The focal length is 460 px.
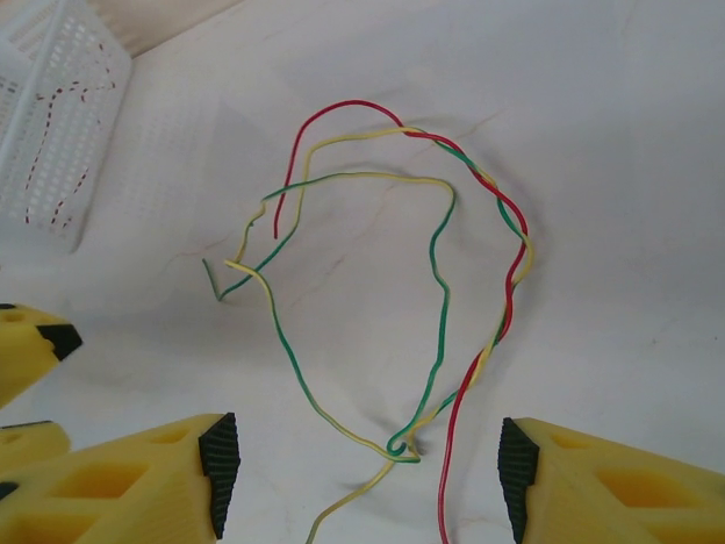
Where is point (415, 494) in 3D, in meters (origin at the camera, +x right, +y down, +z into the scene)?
(0.026, 0.111, 0.227)

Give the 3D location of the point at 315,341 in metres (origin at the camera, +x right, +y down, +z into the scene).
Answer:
(-0.030, 0.044, 0.291)

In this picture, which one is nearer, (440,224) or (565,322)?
(565,322)

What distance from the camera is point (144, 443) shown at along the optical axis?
7.6cm

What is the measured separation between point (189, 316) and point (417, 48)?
26.8cm

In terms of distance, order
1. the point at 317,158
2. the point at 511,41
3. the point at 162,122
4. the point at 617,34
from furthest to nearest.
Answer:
the point at 162,122 > the point at 317,158 > the point at 511,41 > the point at 617,34

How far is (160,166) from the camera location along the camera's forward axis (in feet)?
1.545

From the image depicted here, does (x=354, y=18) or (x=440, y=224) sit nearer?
(x=440, y=224)

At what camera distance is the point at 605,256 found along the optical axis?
0.699 feet

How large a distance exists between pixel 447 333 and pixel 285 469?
13.0 centimetres

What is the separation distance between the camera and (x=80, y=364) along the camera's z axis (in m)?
0.438

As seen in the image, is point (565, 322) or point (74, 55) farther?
point (74, 55)

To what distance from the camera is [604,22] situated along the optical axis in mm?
250

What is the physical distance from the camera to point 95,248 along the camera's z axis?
0.494 m

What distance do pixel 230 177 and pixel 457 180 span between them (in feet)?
0.705

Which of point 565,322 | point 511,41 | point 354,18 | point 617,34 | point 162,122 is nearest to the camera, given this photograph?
point 565,322

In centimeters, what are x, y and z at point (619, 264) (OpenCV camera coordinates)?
(11.8, -0.3, 20.8)

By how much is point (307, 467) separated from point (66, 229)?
1.347 ft

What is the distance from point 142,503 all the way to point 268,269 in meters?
0.279

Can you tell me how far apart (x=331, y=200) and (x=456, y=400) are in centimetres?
16.4

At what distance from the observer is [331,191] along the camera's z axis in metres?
0.324

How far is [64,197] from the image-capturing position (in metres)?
0.497

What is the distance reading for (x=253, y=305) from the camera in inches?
13.07
